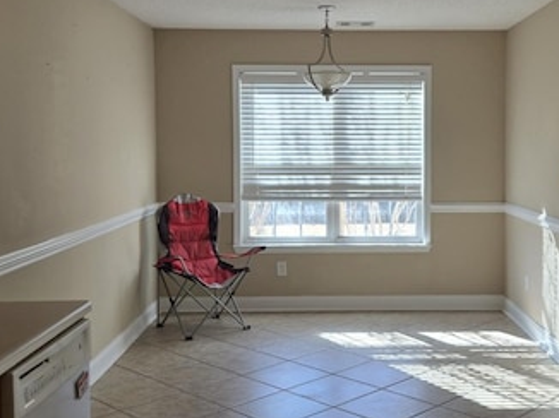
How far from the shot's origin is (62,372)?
2.41m

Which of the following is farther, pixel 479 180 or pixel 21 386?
pixel 479 180

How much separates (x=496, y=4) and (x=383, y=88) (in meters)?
1.46

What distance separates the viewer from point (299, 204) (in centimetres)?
628

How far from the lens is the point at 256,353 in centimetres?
509

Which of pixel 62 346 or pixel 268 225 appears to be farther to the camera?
pixel 268 225

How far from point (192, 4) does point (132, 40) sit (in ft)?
2.38

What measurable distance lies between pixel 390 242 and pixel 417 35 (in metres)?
1.79

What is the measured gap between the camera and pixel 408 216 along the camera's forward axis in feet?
20.5

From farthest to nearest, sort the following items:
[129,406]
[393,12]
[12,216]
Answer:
[393,12] → [129,406] → [12,216]

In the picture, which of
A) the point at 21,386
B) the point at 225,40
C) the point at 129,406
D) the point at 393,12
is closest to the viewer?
the point at 21,386

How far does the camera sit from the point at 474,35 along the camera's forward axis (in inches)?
236

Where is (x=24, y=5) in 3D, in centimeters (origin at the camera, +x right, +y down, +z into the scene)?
(-120, -97, 359)

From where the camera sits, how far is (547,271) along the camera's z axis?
4873mm

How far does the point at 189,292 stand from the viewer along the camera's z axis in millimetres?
6177

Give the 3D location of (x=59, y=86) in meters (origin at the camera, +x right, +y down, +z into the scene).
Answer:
(-1.17, -0.66, 4.02)

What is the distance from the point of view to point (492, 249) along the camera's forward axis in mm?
6156

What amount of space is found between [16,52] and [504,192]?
410cm

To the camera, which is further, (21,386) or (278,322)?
(278,322)

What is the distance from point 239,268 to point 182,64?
1.77 meters

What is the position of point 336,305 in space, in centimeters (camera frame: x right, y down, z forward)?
(50, 83, 625)

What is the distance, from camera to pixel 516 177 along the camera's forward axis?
224 inches

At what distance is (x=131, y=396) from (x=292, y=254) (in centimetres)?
226
